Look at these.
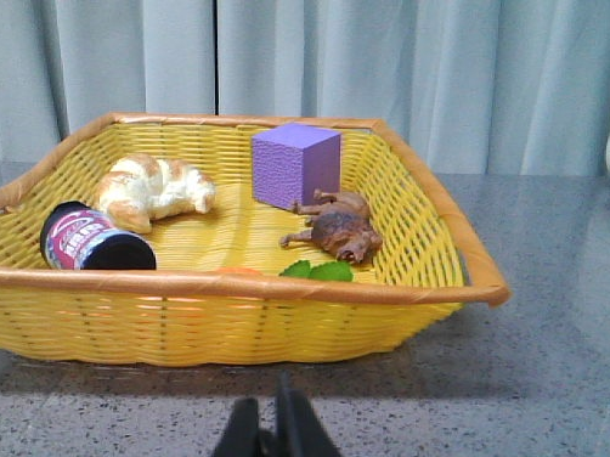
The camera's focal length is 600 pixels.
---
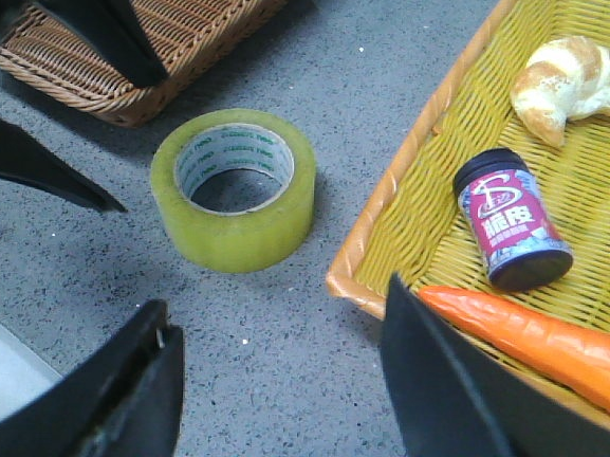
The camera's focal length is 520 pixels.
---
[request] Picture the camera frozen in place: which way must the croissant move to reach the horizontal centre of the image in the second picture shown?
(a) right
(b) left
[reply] b
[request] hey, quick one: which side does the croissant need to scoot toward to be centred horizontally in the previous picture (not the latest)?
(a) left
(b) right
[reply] b
